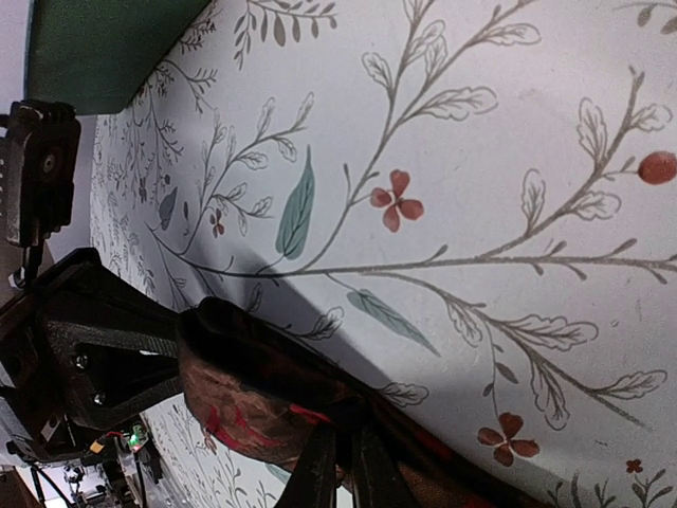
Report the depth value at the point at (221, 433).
104 mm
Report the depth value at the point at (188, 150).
158 mm
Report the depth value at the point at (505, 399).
69 mm
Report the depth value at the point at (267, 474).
143 mm
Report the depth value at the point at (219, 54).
134 mm
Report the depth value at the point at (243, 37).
121 mm
